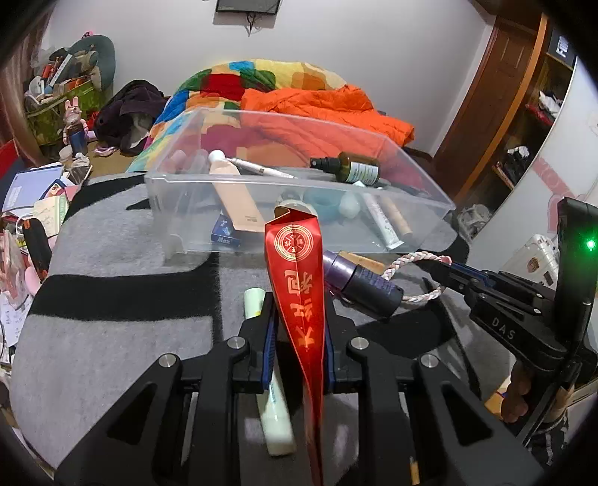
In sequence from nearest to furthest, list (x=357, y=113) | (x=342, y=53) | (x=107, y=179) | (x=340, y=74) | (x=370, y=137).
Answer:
(x=107, y=179)
(x=370, y=137)
(x=357, y=113)
(x=342, y=53)
(x=340, y=74)

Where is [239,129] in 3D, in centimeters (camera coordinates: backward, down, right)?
(-24.4, -13.4, -7.2)

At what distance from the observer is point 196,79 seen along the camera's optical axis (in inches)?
23.40

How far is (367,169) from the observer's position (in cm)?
27.4

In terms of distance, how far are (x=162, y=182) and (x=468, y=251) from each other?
0.363 m

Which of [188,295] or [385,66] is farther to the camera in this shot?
[385,66]

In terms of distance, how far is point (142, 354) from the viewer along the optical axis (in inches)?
4.20

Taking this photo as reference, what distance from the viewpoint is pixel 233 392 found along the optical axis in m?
0.059

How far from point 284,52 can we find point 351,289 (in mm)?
1719

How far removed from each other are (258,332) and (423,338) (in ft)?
0.480

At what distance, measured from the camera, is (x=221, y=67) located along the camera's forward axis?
637 mm

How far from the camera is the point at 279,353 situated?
0.132 metres

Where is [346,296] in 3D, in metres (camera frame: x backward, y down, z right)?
(-0.166, 0.041, 0.035)

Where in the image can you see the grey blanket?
(111, 336)

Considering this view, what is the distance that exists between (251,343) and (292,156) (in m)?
0.253

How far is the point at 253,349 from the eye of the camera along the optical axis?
0.077 m

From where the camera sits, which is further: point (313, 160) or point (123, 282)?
point (313, 160)

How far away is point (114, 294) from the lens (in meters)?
0.124

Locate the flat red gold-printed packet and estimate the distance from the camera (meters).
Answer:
(299,283), 0.093 meters
